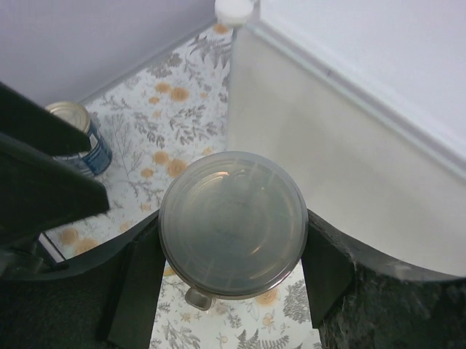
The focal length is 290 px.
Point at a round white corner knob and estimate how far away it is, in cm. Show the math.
Location: (231, 12)
Edges: (215, 13), (252, 13)
Span in the image = 252 − 215 = 37 px
True span ≈ 3.3 cm
Distance from the camera = focal length × true span / span in the image = 290 × 3.3 / 37 = 25.9 cm
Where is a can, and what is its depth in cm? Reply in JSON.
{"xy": [91, 163], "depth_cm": 47.9}
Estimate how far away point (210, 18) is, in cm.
75.9
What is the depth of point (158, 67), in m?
0.641
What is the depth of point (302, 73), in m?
0.247
